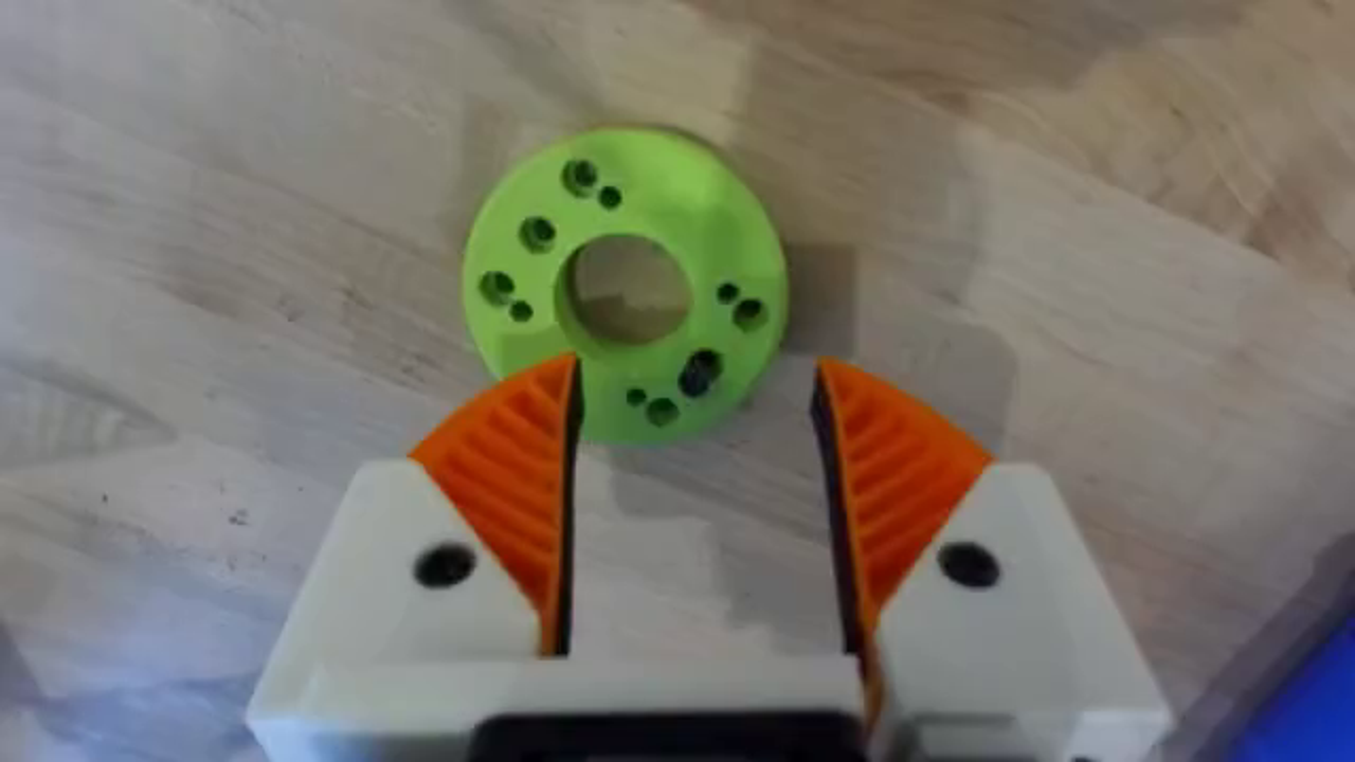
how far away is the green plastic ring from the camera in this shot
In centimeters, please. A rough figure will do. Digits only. 20
